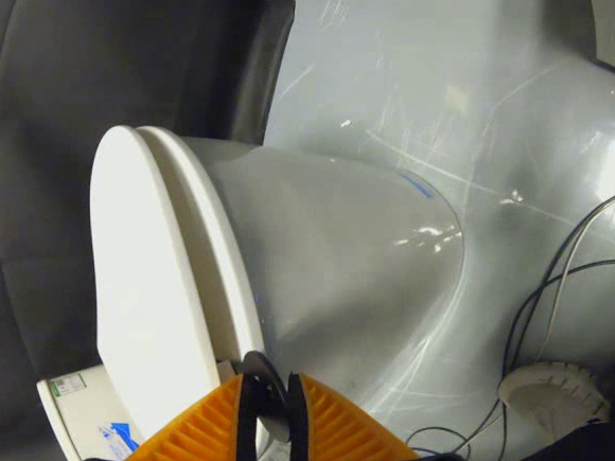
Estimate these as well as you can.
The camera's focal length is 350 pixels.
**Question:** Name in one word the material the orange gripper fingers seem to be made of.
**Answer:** Plastic

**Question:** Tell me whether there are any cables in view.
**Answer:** Yes, there are cables on the right side.

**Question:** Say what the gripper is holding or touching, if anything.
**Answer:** The gripper appears to be touching the edge of the white toilet's seat or lid.

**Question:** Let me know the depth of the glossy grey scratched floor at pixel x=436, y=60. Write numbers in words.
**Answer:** Forty-seven centimetres.

